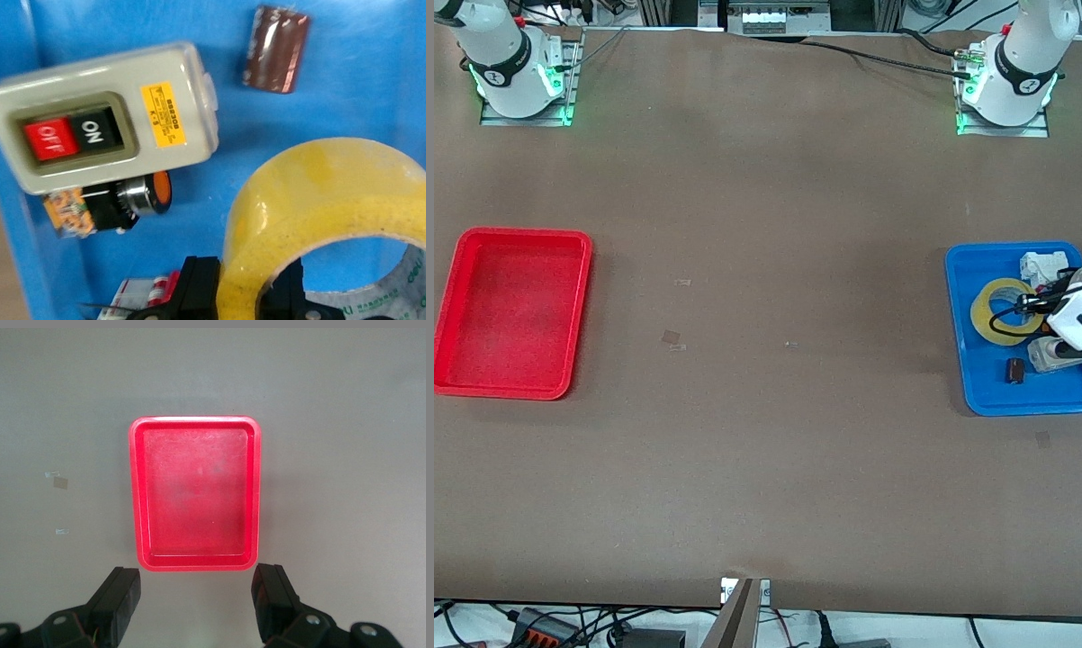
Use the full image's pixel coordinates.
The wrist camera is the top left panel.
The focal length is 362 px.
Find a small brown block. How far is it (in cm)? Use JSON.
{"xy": [277, 49], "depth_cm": 18.7}
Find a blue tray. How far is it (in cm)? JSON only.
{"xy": [411, 44], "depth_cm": 20.9}
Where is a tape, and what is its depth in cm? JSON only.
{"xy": [354, 230], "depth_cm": 11.1}
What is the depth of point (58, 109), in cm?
16.3
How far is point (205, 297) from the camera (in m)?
0.115
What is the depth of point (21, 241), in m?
0.213
